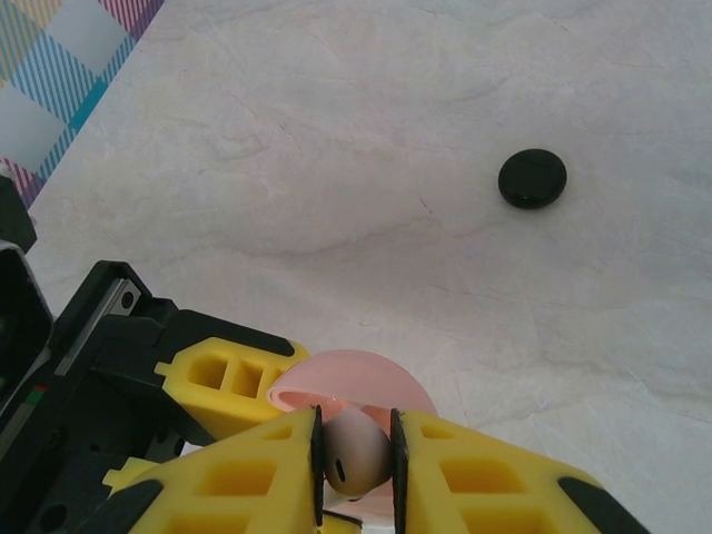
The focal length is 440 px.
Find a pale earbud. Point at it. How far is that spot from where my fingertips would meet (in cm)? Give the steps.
Where the fingertips would meet: at (357, 433), depth ≈ 9.3 cm
Pale earbud: at (357, 445), depth ≈ 8.3 cm
Forward = object depth - fingertip depth = 8.3 - 9.3 = -1.0 cm
Right of the fingertips ≈ 0.0 cm
Down from the fingertips ≈ -0.1 cm
Total distance = sqrt(forward^2 + right^2 + down^2) = sqrt((-1.0)^2 + 0.0^2 + (-0.1)^2) = 1.0 cm
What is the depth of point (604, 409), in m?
0.28
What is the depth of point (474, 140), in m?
0.38
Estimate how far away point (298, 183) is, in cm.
43.2
